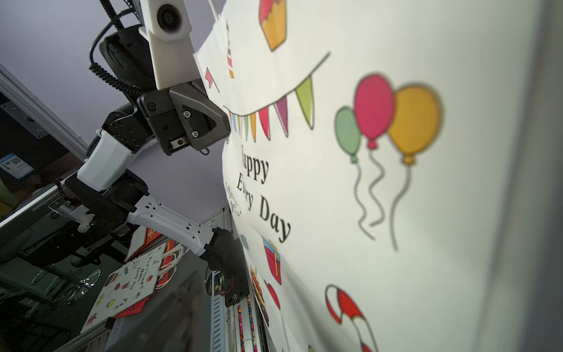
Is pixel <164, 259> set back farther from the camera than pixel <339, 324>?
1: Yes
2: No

1

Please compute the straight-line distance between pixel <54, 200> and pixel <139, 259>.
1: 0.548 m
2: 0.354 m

2

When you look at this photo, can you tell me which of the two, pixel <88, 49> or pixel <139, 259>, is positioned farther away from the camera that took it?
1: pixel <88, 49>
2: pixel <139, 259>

2

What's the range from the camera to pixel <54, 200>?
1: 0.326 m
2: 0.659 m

2

